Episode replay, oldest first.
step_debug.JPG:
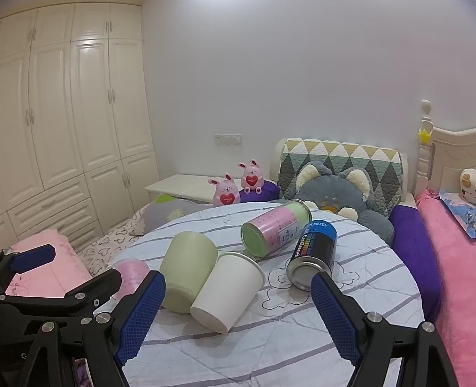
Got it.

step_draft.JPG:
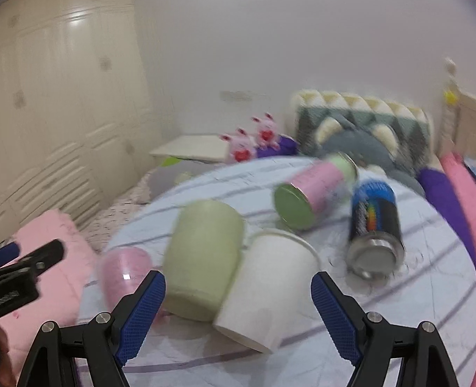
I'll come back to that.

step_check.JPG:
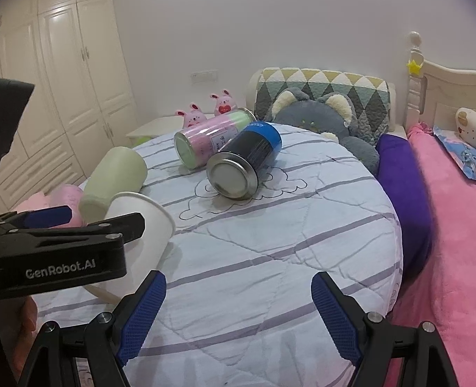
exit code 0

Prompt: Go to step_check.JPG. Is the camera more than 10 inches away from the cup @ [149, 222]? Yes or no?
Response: no

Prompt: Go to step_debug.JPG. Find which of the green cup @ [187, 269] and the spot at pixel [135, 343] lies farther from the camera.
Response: the green cup @ [187, 269]

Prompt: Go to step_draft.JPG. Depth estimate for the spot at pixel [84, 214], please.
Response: 57.9 inches

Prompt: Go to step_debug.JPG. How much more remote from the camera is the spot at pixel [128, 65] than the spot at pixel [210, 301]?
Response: 54.7 inches

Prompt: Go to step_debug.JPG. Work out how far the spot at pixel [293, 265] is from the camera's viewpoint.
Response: 10.6 inches

